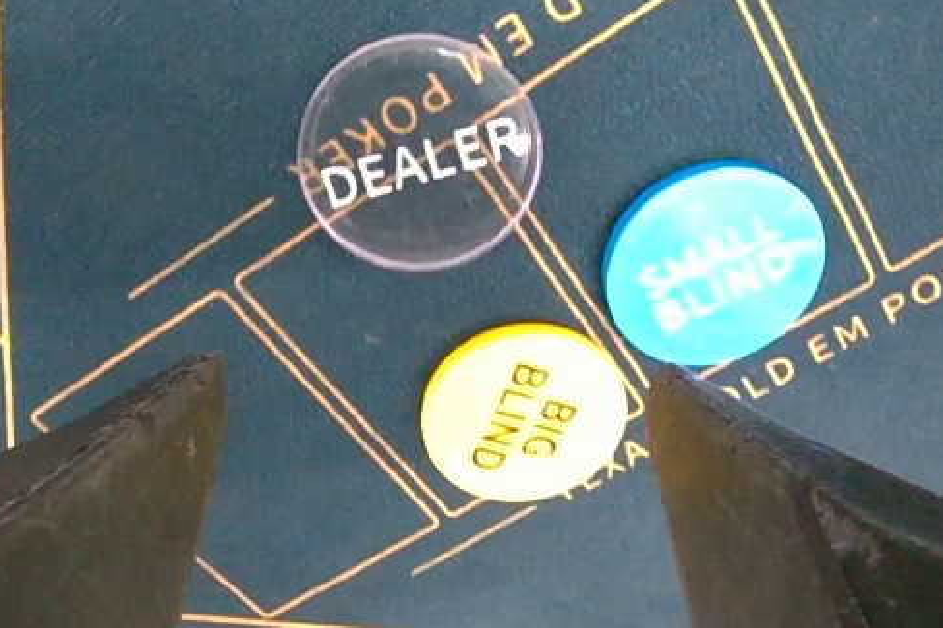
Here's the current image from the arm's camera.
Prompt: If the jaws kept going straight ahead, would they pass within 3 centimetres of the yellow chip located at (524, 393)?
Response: No.

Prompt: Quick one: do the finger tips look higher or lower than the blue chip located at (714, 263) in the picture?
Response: Lower.

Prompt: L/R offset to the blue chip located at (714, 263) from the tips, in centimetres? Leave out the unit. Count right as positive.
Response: 6.3

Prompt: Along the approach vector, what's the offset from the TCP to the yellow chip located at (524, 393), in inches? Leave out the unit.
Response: 1.0

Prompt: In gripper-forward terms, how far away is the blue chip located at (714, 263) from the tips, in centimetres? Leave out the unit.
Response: 4.1

